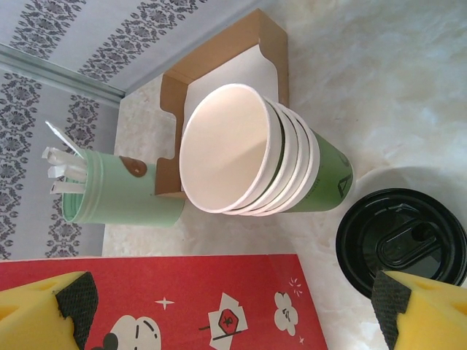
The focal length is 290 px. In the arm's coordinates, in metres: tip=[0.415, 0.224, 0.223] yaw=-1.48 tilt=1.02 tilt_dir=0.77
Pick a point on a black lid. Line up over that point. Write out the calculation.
Black lid: pixel (398, 229)
Where the gripper would land: (407, 268)
Gap right in the picture ≈ -0.003 m
Gap up in the picture ≈ 0.030 m
Picture right, in the arm's axes = (cos(yaw), sin(yaw)) = (cos(-1.48), sin(-1.48)) = (0.091, -0.996)
Picture up, in the arm's axes = (-sin(yaw), cos(yaw)) = (0.996, 0.091)
Move = gap right × picture right + gap up × picture up = -0.003 × (0.091, -0.996) + 0.030 × (0.996, 0.091) = (0.030, 0.006) m
Target = tip + move = (0.415, 0.224) + (0.030, 0.006) = (0.445, 0.230) m
Distance to move = √(0.030² + 0.006²) = 0.031 m
Lined up to begin with (within 0.02 m)? 0.031 ≥ 0.02, so no
